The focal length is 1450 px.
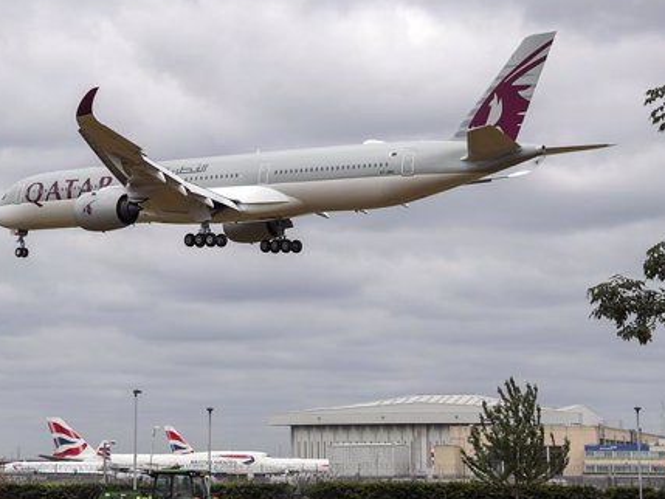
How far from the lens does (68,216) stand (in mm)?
57745

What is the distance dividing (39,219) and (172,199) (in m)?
7.61

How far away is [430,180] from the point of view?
157 feet

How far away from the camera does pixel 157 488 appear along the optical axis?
135 ft

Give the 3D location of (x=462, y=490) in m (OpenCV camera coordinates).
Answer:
(6.55, 12.12, 72.61)

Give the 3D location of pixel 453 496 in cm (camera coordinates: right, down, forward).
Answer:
(606, 1239, 7236)

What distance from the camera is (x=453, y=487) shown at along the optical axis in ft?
239

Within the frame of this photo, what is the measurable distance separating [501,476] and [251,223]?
1921 cm

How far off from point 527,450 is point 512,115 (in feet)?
69.4

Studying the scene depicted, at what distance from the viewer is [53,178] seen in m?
58.2

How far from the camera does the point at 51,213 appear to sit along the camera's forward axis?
57775 millimetres

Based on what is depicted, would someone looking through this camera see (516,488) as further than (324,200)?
Yes

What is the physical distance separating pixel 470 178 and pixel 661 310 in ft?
71.0

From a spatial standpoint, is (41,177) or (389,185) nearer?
(389,185)

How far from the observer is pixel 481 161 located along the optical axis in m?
46.5

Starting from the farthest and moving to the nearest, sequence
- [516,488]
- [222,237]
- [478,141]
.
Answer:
[516,488], [222,237], [478,141]

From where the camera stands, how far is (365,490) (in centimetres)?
7540

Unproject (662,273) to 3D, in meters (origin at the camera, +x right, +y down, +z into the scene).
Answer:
(5.96, 0.43, 26.14)

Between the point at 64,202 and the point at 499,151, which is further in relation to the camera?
the point at 64,202

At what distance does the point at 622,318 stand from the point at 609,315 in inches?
10.0

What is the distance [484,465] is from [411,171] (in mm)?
23095

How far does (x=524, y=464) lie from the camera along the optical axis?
65582 millimetres

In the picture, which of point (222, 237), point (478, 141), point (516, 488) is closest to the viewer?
point (478, 141)
